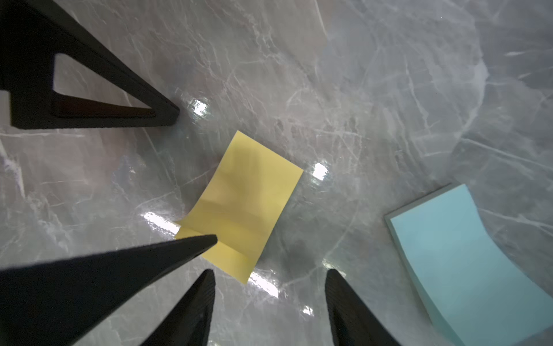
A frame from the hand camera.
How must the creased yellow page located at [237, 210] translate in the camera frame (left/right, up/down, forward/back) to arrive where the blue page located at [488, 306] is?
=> 14.5cm to the right, then 4.6cm down, then 2.0cm back
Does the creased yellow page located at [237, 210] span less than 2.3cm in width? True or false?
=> False
